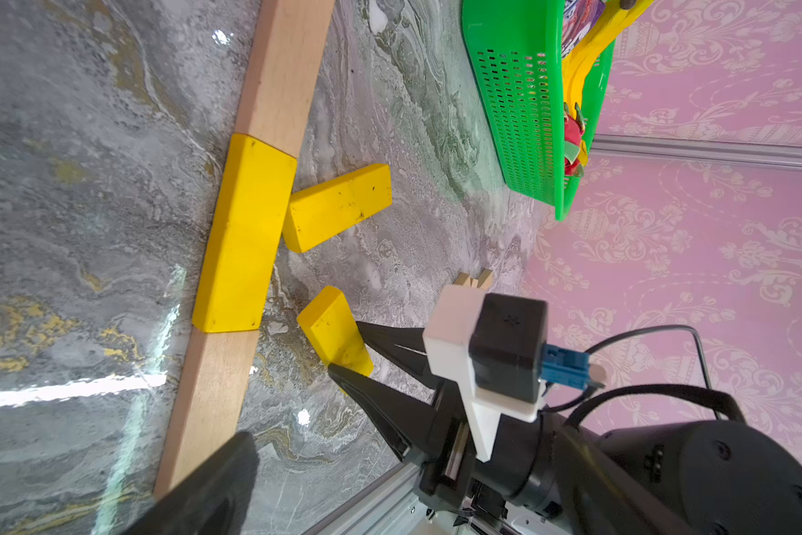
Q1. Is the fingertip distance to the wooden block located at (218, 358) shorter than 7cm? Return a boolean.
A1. False

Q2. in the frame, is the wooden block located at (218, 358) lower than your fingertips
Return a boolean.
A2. False

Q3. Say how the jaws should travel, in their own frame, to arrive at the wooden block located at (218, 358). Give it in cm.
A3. 9.6cm to the left, 2.1cm down, 5.9cm forward

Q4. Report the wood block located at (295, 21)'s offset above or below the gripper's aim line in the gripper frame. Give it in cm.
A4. 12.1cm up

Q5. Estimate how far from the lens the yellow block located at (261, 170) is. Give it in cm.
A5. 15.2cm

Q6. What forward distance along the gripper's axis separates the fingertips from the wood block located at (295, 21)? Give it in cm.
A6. 12.0cm

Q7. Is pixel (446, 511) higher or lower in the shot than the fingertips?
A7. Lower

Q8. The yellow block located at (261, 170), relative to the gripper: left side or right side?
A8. Left

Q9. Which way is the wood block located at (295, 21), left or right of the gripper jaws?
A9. Left

